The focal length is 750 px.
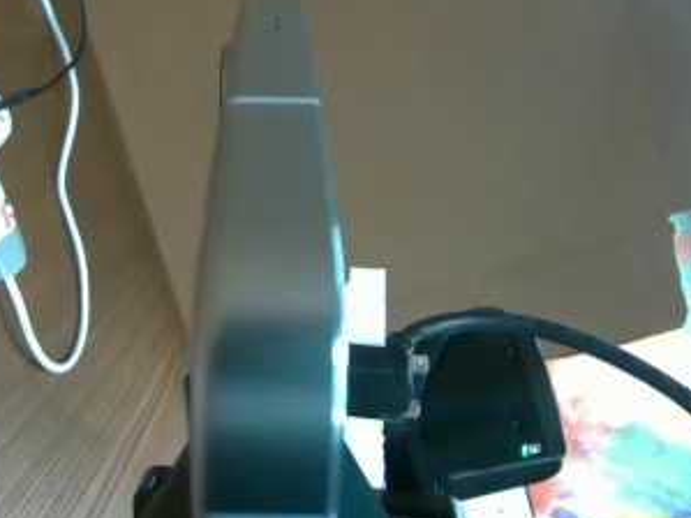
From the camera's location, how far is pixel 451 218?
96.4cm

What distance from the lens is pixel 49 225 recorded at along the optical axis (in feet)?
2.303

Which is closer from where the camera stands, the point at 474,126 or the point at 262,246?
the point at 262,246

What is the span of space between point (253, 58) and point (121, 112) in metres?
0.913

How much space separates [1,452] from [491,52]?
0.681 meters

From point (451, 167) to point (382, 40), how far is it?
7.02 inches

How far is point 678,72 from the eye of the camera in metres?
0.903

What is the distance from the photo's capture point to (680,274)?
0.983 metres

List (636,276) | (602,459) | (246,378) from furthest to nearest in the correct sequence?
(602,459) > (636,276) > (246,378)

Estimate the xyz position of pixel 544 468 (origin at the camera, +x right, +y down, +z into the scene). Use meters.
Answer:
(0.075, 0.080, 0.303)

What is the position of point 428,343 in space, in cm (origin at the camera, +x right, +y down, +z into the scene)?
(3.2, 3.3, 30.2)

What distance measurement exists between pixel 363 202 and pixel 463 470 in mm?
682

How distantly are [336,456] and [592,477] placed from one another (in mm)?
2776

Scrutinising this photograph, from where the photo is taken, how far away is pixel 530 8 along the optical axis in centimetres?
88.5

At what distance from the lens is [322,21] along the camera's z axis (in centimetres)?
89.9

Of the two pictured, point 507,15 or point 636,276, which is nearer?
point 507,15

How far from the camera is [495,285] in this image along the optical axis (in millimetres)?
989

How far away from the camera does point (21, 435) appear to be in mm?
580

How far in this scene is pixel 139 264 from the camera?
2.994 feet

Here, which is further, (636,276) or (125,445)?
(636,276)

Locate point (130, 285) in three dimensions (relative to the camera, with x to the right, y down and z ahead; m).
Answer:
(-0.253, 0.031, 0.864)

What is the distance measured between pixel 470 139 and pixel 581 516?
2094 millimetres

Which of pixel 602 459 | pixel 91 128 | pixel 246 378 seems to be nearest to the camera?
pixel 246 378
